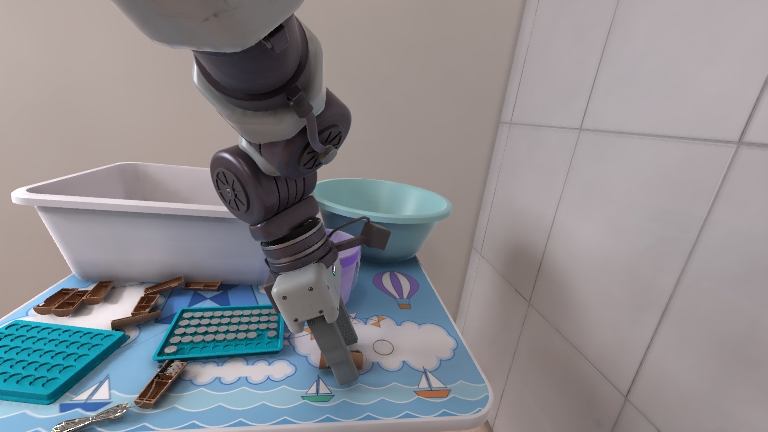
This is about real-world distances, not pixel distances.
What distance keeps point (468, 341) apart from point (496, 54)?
987 millimetres

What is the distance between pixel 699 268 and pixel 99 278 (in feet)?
2.911

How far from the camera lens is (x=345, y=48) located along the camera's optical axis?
0.938 meters

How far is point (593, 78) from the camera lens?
70.2 centimetres

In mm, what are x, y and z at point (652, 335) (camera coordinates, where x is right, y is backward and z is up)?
(452, -543, -201)

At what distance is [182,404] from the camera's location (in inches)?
12.11

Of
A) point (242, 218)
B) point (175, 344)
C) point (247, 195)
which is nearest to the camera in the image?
point (247, 195)

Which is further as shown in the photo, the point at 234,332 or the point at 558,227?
the point at 558,227

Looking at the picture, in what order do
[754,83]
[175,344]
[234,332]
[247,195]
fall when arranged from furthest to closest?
[754,83] → [234,332] → [175,344] → [247,195]

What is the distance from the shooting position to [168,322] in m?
0.412

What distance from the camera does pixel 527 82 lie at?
93.9 cm

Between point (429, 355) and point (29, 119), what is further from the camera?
point (29, 119)

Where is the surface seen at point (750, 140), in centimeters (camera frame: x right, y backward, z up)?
(49.2, -43.3, 10.1)

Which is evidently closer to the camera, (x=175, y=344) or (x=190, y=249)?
(x=175, y=344)

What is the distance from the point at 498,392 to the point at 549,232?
1.731ft

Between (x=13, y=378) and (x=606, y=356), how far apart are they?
853 mm

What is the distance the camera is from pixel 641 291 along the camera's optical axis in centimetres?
56.6

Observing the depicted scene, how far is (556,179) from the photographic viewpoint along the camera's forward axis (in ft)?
2.604

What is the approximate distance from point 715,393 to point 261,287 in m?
0.677

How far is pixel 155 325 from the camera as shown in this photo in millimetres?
404

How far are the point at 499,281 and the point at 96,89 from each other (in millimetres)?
1278

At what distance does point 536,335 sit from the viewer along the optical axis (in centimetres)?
82.8

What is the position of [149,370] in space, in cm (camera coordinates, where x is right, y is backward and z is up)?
(-24.7, -34.0, -16.3)
